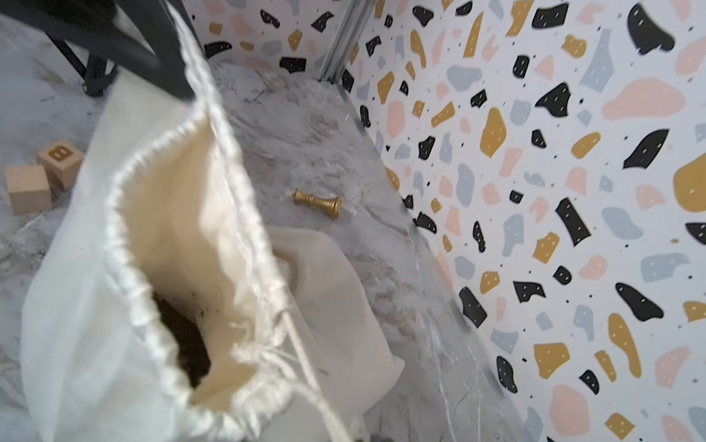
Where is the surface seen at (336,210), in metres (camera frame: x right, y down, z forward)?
(-0.022, -0.013, 0.556)

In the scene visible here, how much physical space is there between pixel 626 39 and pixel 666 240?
20.4 cm

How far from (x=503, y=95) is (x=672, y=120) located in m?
0.200

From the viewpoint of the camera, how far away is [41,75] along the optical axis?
0.494 metres

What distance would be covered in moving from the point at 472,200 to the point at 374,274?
0.183m

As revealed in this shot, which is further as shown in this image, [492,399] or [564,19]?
[492,399]

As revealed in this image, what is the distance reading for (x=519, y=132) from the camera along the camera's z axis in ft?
1.709

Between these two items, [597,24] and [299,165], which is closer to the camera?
[597,24]

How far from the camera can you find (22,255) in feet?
1.206

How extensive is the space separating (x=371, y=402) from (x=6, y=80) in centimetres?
52.3

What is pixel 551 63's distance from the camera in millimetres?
484

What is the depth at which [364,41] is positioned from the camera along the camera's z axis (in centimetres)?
77.0

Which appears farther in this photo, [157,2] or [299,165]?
[299,165]

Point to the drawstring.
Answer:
(301, 355)

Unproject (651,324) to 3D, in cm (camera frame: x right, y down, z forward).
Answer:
(32.1, 10.4, 40.6)

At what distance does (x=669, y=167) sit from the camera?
39.1 centimetres

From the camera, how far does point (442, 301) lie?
1.877ft

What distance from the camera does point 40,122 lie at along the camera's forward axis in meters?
0.456
